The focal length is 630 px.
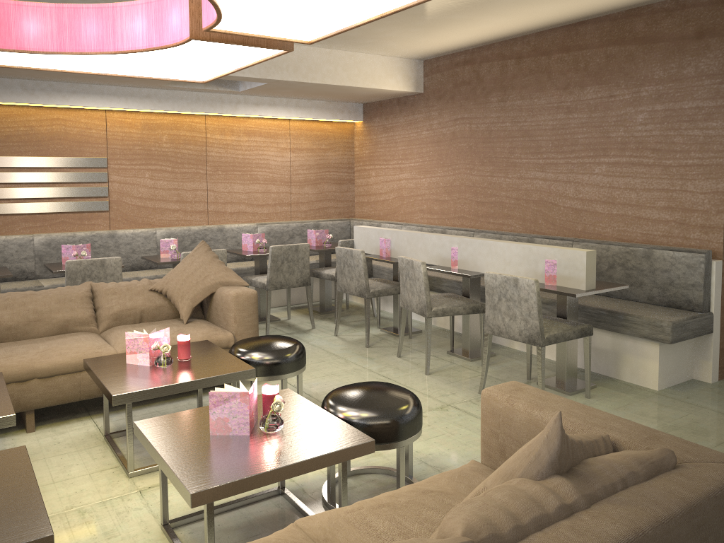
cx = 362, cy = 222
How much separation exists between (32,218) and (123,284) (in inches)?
83.5

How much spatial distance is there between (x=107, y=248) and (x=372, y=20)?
4349 millimetres

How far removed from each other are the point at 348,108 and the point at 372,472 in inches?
196

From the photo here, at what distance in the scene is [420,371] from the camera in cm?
428

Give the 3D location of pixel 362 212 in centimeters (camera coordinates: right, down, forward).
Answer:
(0, -12, 736)

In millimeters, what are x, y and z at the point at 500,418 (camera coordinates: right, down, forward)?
(443, 624, 1991)

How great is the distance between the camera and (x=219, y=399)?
2223 mm

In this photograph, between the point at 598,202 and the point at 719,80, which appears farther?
the point at 598,202

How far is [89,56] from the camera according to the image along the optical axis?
2954 mm

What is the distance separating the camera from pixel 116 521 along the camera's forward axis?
2.43 m

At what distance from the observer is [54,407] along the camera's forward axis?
3.65 m

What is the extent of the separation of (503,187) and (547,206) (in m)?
0.51

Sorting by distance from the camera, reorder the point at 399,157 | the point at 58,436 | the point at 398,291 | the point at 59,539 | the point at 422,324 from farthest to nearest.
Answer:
the point at 399,157 → the point at 422,324 → the point at 398,291 → the point at 58,436 → the point at 59,539

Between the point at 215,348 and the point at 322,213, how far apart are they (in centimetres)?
395

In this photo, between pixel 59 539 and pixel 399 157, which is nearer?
pixel 59 539

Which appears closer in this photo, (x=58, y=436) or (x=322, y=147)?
(x=58, y=436)

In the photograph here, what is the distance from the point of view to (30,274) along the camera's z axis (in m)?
5.43

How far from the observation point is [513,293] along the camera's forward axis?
140 inches

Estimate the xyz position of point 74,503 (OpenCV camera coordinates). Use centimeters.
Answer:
(-118, 116, 257)

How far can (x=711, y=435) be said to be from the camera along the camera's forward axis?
3.19 metres

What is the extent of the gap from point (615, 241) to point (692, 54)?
1.34 metres

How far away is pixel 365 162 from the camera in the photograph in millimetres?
7248

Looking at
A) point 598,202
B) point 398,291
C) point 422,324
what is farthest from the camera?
point 422,324
